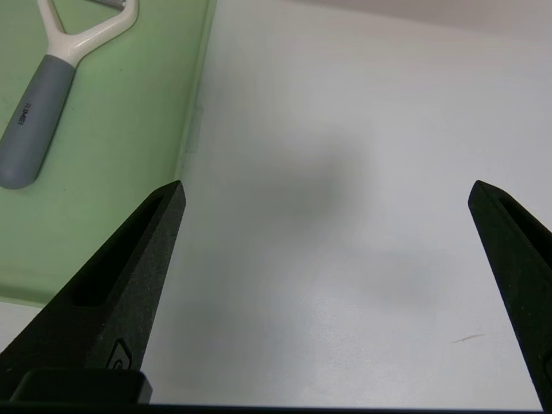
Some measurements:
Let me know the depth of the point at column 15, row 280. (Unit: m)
Approximately 0.24 m.
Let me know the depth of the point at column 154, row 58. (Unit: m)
Approximately 0.25 m.
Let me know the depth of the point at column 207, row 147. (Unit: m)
Approximately 0.25 m.
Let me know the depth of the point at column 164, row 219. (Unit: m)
Approximately 0.10 m.
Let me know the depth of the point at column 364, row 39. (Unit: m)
Approximately 0.25 m.
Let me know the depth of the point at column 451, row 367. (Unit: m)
Approximately 0.23 m.
